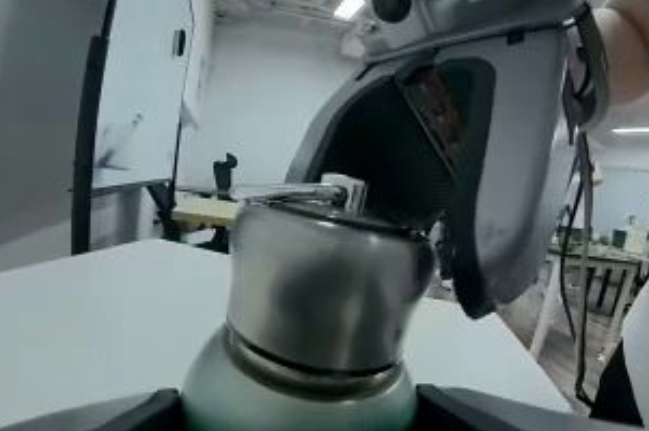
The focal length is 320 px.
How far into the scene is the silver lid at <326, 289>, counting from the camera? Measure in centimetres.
Approx. 7.3 centimetres.
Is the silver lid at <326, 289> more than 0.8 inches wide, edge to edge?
Yes.
